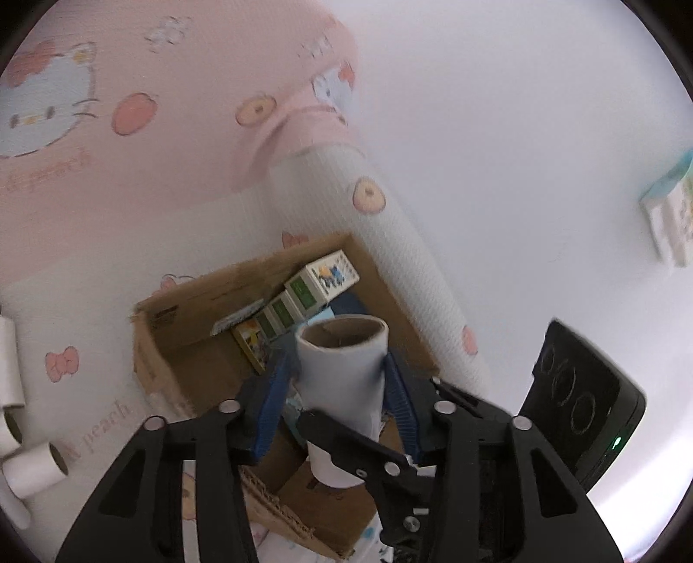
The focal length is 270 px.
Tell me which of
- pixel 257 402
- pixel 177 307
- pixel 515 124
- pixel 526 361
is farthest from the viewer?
pixel 526 361

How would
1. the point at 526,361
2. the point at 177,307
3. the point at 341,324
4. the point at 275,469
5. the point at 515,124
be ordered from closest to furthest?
1. the point at 341,324
2. the point at 177,307
3. the point at 275,469
4. the point at 515,124
5. the point at 526,361

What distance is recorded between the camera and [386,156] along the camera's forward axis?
1.449 ft

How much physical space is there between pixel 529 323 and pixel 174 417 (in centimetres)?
53.1

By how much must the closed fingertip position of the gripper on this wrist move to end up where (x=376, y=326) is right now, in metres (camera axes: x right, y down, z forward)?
(0.018, -0.015, 0.000)

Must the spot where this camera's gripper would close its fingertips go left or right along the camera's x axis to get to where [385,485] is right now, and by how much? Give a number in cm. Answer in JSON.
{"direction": "right", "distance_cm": 1.9}

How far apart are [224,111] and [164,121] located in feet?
0.35

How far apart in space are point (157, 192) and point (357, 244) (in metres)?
0.34

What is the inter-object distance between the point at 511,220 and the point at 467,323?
196 millimetres

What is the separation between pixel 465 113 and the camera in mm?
360

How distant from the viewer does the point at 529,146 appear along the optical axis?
0.33 m

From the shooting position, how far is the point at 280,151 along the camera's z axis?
15.32 inches

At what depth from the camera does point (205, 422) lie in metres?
0.07

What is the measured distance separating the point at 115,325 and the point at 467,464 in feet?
1.25

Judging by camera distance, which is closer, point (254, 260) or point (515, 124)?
point (254, 260)

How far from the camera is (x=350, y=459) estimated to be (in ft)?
0.33

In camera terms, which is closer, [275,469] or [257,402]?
[257,402]

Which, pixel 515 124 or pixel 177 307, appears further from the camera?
pixel 515 124

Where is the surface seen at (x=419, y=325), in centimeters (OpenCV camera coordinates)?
(11.3, 5.3, 36.7)

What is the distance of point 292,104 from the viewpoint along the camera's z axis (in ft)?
1.18

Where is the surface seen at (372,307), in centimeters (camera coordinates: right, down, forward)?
(4.5, 2.8, 38.1)

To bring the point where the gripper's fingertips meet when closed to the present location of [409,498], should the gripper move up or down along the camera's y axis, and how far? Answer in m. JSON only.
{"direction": "down", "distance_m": 0.050}

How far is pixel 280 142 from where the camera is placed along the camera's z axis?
38.6 cm

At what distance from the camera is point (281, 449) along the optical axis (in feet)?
1.04

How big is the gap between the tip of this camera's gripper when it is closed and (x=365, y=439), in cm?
4.4

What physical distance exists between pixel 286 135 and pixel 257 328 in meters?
0.31

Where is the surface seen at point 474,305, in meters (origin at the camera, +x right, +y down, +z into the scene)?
(0.239, 0.032, 0.437)
